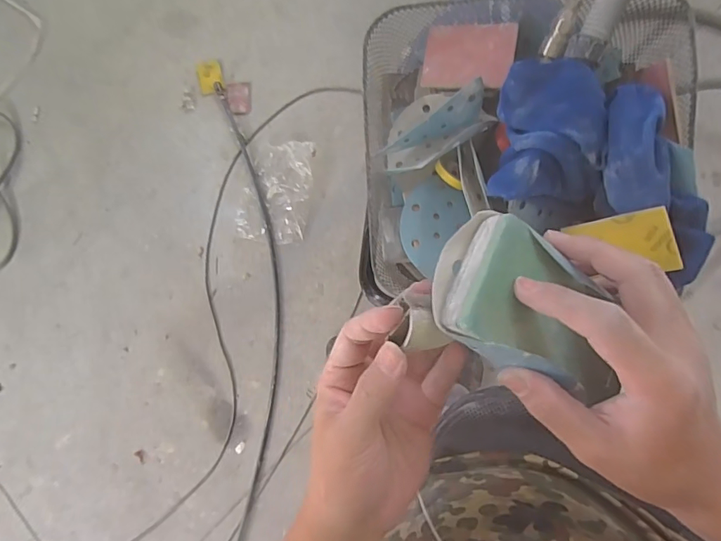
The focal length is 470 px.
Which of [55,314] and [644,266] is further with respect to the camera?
[55,314]

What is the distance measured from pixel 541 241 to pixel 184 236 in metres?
1.323

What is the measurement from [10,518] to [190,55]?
1480 mm

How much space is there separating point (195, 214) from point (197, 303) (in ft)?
0.875

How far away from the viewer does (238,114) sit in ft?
4.760

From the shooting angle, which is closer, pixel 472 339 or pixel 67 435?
pixel 472 339

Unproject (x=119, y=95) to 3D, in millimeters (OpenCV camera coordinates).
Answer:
(-752, -548, 1472)

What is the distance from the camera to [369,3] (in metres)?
1.429

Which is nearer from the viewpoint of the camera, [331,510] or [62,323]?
[331,510]

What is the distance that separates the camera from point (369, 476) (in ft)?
0.880

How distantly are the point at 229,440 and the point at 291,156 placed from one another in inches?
32.83

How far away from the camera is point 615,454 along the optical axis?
9.57 inches

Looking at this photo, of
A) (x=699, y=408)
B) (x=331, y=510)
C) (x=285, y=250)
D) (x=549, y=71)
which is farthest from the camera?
(x=285, y=250)

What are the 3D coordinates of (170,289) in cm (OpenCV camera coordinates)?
(-56.9, 5.6, 141.1)

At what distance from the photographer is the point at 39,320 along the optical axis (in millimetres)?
1431

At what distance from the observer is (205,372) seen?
138.8 centimetres

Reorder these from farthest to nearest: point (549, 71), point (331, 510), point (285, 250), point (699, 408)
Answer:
point (285, 250) → point (549, 71) → point (331, 510) → point (699, 408)

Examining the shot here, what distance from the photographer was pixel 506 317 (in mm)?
249

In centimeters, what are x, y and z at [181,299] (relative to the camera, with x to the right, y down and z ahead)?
(-53.5, 8.7, 141.0)

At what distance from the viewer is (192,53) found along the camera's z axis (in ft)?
4.788

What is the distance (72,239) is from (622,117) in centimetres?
152.5

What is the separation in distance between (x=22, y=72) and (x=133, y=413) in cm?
116.9

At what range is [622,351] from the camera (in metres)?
0.225
